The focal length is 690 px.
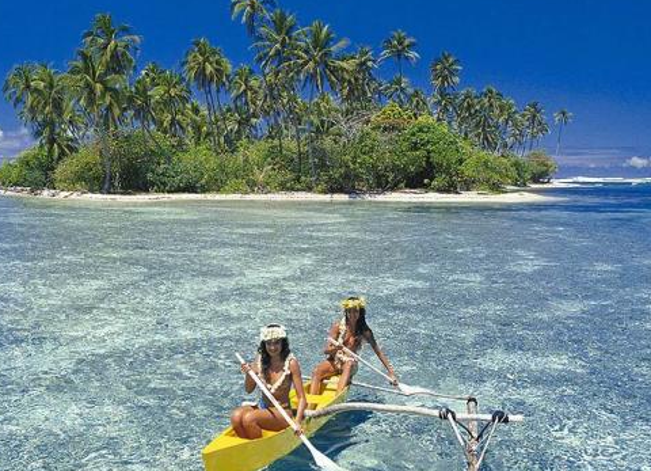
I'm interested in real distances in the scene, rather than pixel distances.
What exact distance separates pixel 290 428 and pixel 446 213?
4246 cm

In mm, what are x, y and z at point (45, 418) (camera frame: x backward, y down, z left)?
(-9283, 2495, 3823)

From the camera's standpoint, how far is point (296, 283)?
2044cm

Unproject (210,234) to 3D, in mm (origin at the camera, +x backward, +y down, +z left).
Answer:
(-33604, -78, 5668)

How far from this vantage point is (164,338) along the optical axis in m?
13.8

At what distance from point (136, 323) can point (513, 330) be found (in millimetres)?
8138

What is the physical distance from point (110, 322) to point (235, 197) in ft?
169

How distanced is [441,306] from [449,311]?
0.63m

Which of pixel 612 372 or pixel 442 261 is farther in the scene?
pixel 442 261

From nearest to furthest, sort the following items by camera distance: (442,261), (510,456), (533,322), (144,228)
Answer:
(510,456) < (533,322) < (442,261) < (144,228)

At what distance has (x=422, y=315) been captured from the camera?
54.2 feet

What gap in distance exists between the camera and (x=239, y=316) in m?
15.9

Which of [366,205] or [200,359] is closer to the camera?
[200,359]

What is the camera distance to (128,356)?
40.9 feet

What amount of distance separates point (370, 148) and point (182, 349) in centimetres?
5625

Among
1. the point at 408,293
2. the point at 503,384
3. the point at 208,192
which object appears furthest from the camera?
the point at 208,192

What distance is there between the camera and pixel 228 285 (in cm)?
1984

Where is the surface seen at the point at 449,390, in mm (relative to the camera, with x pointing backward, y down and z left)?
(-11058, 2366, -1892)

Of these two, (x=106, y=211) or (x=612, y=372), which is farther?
(x=106, y=211)

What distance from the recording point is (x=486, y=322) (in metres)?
15.9

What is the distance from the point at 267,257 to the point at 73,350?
43.7 ft

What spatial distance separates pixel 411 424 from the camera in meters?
9.71

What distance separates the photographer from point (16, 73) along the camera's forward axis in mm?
73823
